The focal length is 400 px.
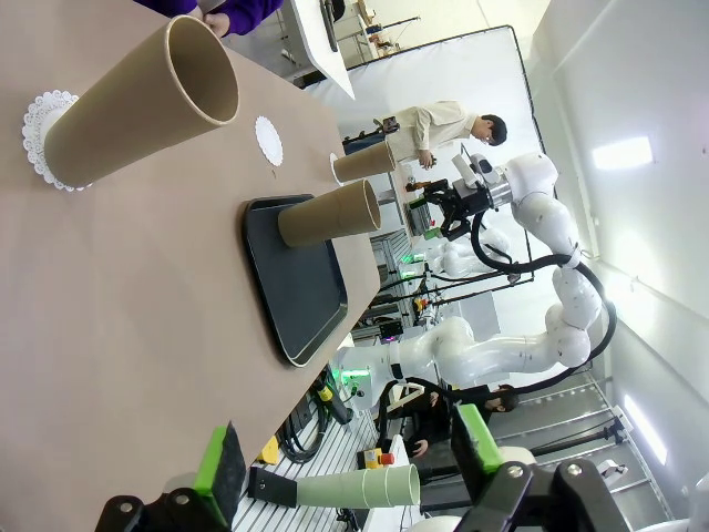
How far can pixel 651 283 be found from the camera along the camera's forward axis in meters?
2.67

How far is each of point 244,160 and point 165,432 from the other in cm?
43.3

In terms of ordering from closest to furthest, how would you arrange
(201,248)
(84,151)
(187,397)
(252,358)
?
(84,151), (187,397), (201,248), (252,358)

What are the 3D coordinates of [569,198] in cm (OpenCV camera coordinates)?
(235.3, -79.8, 377.8)

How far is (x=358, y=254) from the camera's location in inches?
46.63

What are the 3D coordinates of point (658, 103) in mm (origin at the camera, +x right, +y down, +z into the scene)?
(2122, -1165, 1978)

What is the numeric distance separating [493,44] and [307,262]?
10.707 ft

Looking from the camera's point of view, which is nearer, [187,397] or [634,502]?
[187,397]

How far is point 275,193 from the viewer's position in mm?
697

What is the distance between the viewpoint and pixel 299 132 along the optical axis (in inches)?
36.36

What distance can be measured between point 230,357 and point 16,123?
1.116ft

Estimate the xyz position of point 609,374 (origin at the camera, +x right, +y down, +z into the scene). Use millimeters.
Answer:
(2978, 1137, 3810)

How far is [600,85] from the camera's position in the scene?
2682mm

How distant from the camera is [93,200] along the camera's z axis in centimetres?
29.2

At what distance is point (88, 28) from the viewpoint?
0.941 ft

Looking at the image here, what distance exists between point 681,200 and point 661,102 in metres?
0.68

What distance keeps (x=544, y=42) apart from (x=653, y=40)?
1.93 meters

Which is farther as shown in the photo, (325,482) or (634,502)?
(634,502)

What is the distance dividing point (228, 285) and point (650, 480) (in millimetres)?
3954

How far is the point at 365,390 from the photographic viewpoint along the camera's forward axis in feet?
3.58

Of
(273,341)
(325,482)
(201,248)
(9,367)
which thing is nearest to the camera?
(9,367)

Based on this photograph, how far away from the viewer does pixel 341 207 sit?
58.9cm

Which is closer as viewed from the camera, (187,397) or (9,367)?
(9,367)
